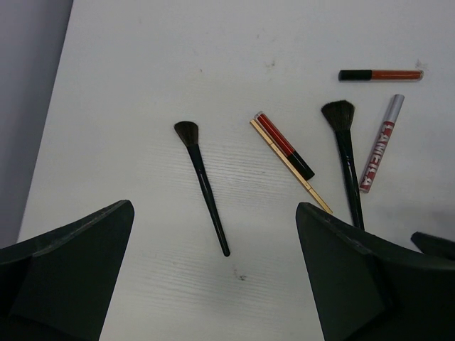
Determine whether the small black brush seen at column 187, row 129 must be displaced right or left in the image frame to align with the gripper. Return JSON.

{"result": "right"}

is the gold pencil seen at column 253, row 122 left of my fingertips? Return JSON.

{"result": false}

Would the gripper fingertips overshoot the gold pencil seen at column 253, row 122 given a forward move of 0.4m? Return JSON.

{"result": true}

